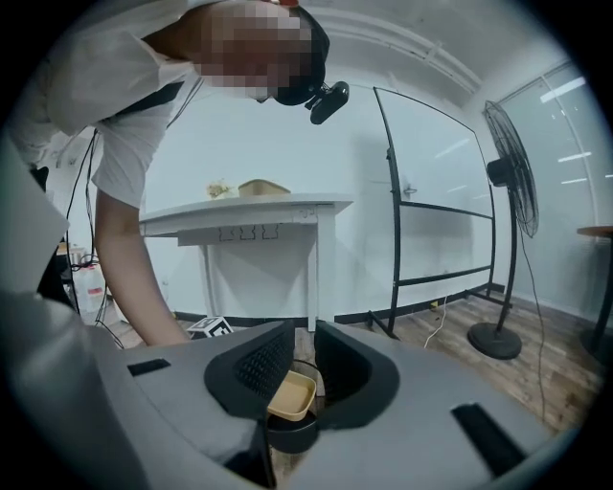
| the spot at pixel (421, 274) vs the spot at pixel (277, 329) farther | the spot at pixel (421, 274) |
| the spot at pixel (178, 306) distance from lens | 38 inches |
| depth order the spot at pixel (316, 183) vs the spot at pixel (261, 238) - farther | the spot at pixel (316, 183) |
